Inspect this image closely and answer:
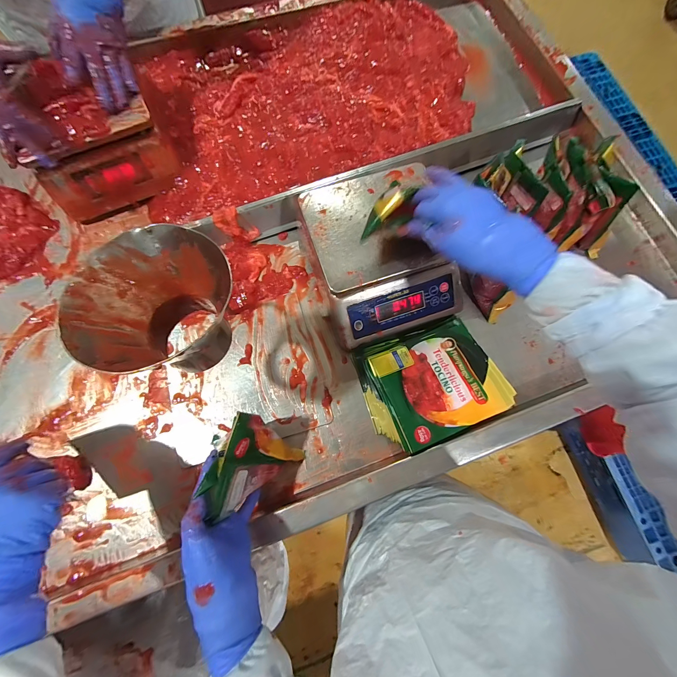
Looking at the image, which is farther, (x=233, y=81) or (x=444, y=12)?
(x=444, y=12)

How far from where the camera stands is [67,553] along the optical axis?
435mm

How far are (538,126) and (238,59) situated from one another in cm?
70.4

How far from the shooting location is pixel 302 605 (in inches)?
41.80

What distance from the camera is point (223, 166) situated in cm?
60.6

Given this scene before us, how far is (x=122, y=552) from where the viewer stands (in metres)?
0.44

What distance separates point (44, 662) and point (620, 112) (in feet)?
9.72

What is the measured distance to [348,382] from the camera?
52.0 cm

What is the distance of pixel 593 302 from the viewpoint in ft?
0.91

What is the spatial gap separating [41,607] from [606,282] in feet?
1.93

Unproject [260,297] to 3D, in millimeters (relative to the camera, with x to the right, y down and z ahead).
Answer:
(-147, -76, 559)

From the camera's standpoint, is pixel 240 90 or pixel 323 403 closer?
pixel 323 403

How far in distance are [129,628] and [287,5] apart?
1.29 metres

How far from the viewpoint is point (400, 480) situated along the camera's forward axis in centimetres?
43.6

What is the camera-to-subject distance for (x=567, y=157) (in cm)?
53.1

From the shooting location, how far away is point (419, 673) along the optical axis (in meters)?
0.18

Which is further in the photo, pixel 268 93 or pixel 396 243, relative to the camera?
pixel 268 93

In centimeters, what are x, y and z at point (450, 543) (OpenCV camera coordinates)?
(9.7, 17.9, 26.4)

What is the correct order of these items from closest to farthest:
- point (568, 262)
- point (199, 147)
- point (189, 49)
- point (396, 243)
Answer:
point (568, 262), point (396, 243), point (199, 147), point (189, 49)

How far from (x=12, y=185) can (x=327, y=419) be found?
0.77 metres

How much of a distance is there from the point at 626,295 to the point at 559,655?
26.1 cm

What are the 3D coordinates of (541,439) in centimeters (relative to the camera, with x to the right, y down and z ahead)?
(83.1, 41.8, 125.2)

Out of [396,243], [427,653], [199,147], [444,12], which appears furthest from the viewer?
[444,12]
